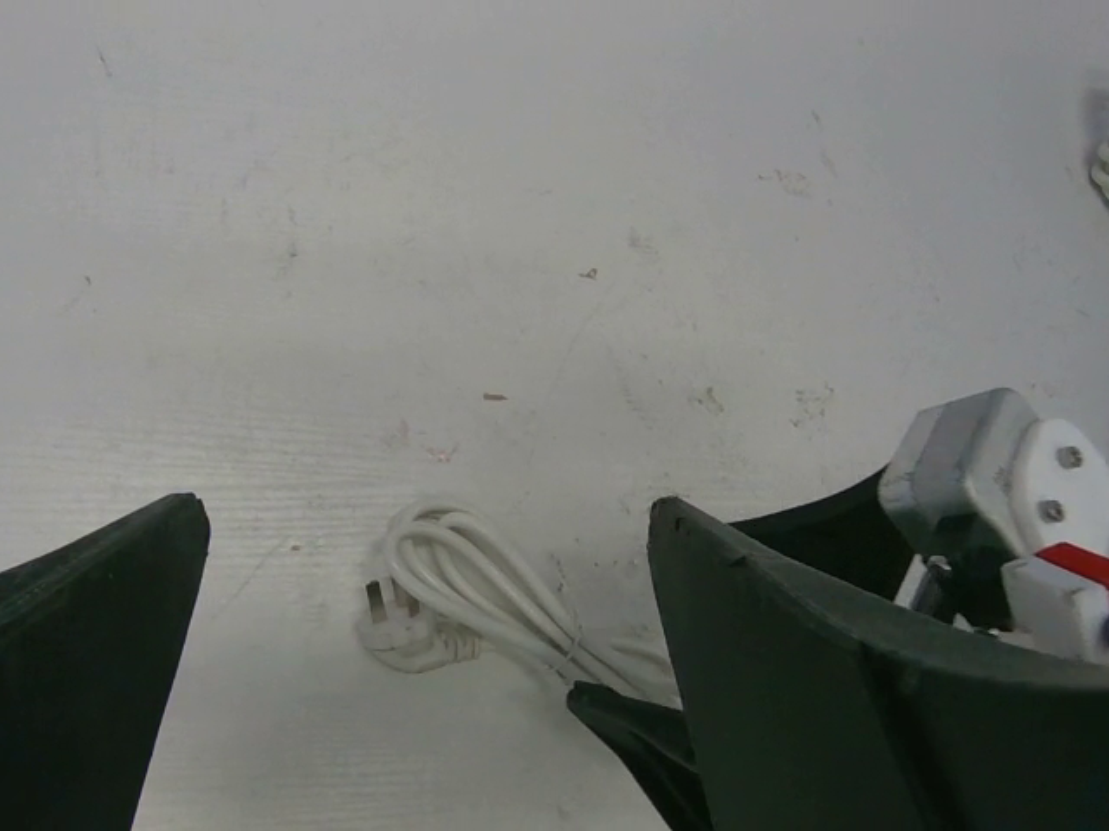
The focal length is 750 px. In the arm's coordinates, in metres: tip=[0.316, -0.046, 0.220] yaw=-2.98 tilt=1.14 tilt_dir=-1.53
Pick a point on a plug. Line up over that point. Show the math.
Plug: at (409, 639)
Going straight down, the gripper lands at: (323, 566)
Offset right in the image ≈ 0.041 m
Offset up in the image ≈ -0.033 m
Image right, in the arm's axes = (cos(yaw), sin(yaw)) = (cos(-2.98), sin(-2.98)) = (-0.987, -0.161)
Image up, in the arm's axes = (-sin(yaw), cos(yaw)) = (0.161, -0.987)
Move = offset right × image right + offset up × image up = 0.041 × (-0.987, -0.161) + (-0.033) × (0.161, -0.987) = (-0.046, 0.026) m
Target = tip + move = (0.316, -0.046) + (-0.046, 0.026) = (0.270, -0.020) m
Distance to move = √((-0.046)² + 0.026²) = 0.053 m
Lined up before the move (within 0.02 m)? 0.053 ≥ 0.02, so no
